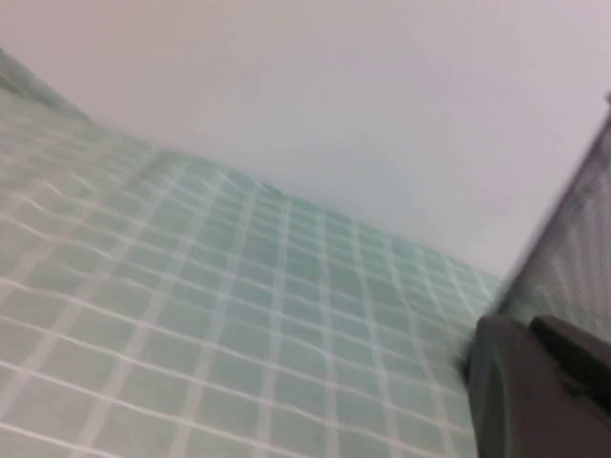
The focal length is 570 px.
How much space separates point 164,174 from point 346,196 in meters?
0.246

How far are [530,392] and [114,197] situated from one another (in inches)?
20.78

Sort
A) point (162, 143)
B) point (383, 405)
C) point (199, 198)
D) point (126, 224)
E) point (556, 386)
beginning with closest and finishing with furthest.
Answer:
1. point (556, 386)
2. point (383, 405)
3. point (126, 224)
4. point (199, 198)
5. point (162, 143)

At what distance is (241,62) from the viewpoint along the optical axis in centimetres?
70.7

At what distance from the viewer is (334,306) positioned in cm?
53.3

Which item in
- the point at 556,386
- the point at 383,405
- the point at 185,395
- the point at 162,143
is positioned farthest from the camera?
the point at 162,143

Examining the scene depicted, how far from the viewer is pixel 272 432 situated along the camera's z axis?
35.7 centimetres

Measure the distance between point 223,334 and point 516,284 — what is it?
0.845ft

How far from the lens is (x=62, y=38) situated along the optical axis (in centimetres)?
70.1

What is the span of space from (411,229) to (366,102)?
0.620 feet

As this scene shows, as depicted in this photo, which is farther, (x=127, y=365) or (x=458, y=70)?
(x=458, y=70)

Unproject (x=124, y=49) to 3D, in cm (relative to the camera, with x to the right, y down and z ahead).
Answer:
(-21.5, -22.8, 70.4)

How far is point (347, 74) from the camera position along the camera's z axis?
2.328 feet

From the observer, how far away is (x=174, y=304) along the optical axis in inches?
17.19

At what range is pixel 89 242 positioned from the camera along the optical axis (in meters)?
0.470

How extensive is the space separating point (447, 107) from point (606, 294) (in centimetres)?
32.4

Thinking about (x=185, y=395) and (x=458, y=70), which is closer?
(x=185, y=395)

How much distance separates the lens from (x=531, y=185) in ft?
2.524

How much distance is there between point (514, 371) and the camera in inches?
3.45

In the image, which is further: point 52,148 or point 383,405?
point 52,148

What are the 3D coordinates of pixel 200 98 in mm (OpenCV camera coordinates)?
(-128, -174, 727)

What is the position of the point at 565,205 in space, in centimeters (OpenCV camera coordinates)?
(21.2, -2.5, 46.7)

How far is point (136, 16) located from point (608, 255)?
56.7 cm
